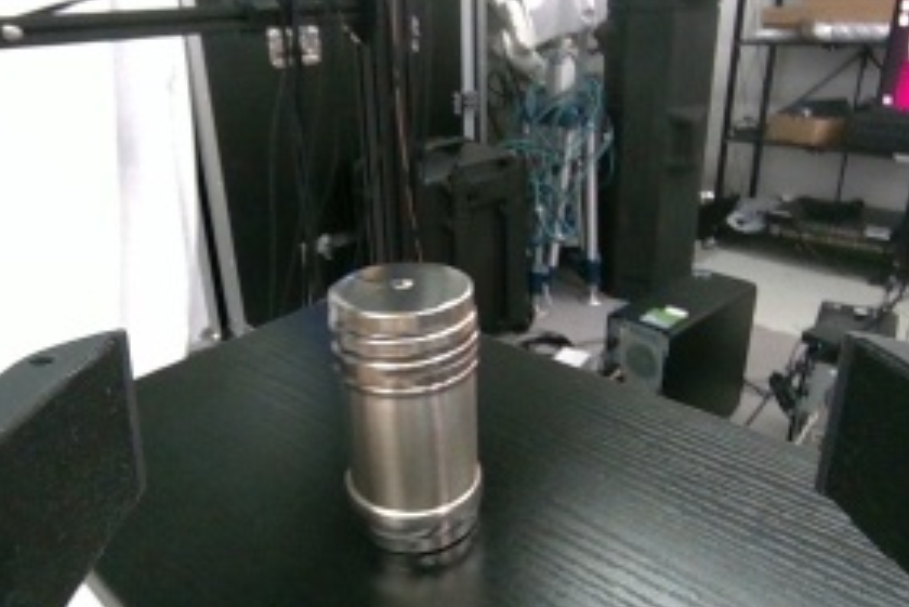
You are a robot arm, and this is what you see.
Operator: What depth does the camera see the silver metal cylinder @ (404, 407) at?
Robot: around 19.2 cm
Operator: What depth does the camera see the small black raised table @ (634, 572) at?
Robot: around 20.1 cm
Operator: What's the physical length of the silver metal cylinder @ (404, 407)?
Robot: around 8.6 cm
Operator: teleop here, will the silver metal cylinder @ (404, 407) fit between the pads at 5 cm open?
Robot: yes
